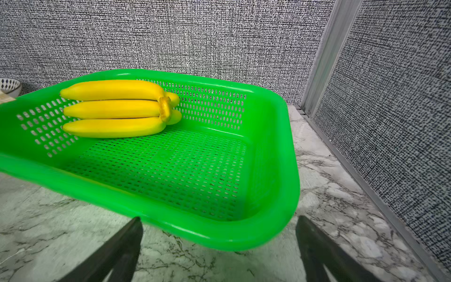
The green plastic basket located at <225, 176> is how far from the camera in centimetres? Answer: 25.5 cm.
